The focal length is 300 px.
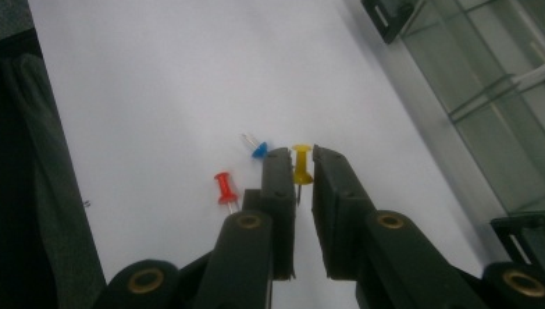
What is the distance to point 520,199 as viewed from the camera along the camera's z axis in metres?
0.116

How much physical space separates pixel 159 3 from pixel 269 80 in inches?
2.96

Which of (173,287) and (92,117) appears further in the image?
(92,117)

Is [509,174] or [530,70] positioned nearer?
[509,174]

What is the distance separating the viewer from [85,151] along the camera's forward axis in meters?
0.146

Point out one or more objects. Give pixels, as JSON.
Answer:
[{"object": "yellow pin", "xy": [301, 163]}]

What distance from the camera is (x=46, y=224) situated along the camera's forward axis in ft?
0.698

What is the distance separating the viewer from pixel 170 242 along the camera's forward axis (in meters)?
0.136

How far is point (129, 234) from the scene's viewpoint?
0.451ft

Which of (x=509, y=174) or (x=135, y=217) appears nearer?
(x=509, y=174)

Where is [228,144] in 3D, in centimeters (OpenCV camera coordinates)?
(-2.1, -0.5, 14.3)

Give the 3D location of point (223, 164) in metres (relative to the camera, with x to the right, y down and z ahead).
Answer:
(-0.023, 0.005, 0.141)

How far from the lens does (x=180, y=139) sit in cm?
14.5

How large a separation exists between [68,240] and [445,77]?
0.823ft

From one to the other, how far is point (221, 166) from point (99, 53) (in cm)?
9.0

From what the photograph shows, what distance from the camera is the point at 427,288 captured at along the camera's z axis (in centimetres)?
4.7

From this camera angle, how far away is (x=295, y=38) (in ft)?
0.502

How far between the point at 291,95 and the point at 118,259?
4.30 inches
